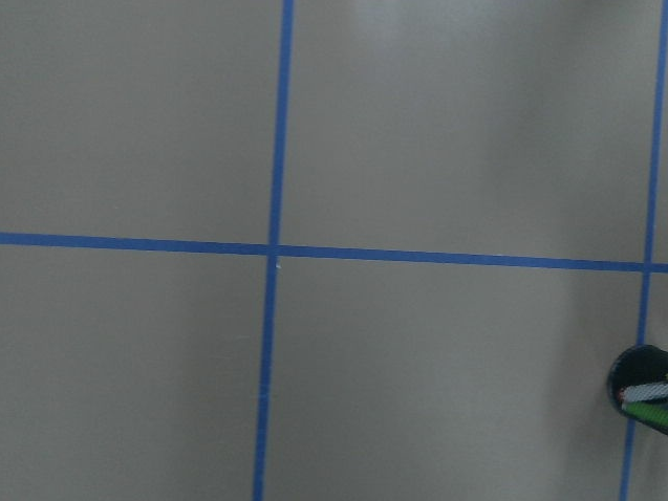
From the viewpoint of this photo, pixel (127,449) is 17 in away.
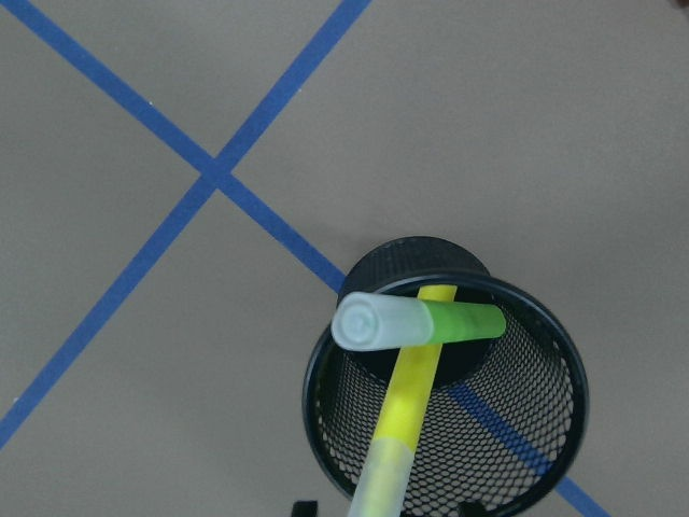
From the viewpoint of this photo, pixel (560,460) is 6 in away.
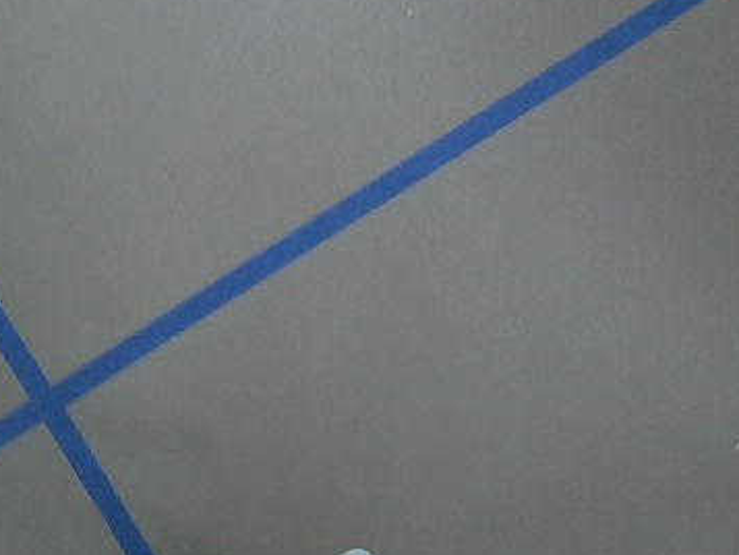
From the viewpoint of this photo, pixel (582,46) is 15 in away.
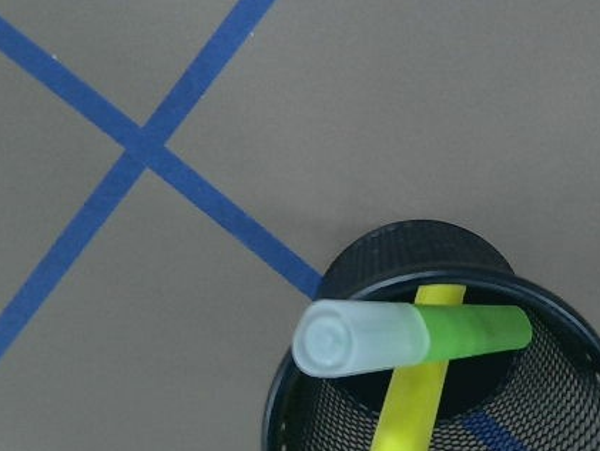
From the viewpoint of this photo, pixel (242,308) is 10 in away.
